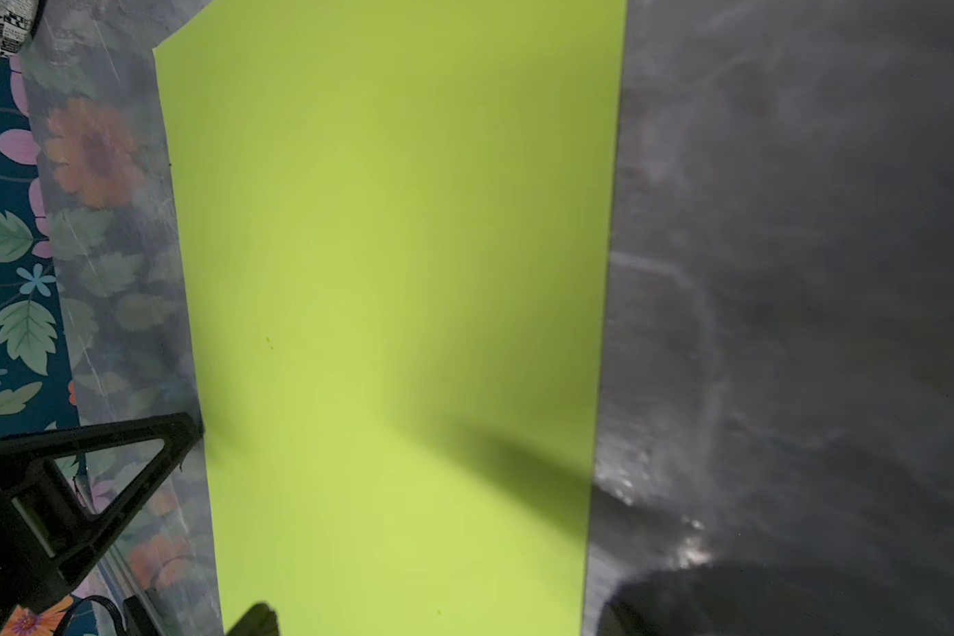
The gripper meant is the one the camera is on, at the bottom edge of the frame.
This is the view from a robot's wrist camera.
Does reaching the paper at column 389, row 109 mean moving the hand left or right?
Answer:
left
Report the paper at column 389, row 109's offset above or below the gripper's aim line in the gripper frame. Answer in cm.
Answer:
9.0 centimeters up
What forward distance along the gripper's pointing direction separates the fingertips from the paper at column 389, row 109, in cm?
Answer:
6.0 centimeters
